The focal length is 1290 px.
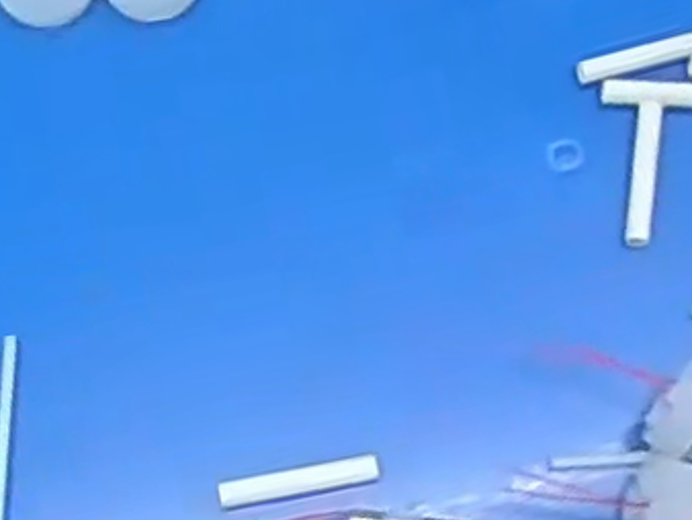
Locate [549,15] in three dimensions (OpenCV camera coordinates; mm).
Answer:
(43, -52, 273)

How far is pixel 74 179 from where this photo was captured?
27.0 centimetres

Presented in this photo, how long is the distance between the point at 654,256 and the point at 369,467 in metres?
0.071

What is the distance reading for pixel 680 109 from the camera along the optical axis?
0.870 feet

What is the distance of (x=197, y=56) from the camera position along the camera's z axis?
0.276 meters

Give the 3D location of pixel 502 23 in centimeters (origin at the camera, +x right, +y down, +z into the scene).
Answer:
(3.3, -5.0, 27.4)

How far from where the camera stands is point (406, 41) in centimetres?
27.6

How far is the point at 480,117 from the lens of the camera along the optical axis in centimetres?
27.2

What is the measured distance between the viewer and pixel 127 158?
0.895 ft

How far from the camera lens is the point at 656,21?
27.1cm

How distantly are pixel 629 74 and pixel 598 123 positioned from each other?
0.040 ft

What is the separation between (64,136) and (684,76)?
13.0 centimetres

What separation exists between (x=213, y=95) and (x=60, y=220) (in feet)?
0.137

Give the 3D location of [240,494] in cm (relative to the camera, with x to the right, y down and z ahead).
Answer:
(-2.0, 4.4, 24.1)

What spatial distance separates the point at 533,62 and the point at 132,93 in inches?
3.34

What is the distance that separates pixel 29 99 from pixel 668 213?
0.134 metres

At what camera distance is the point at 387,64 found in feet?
0.905

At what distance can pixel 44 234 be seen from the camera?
0.267 meters
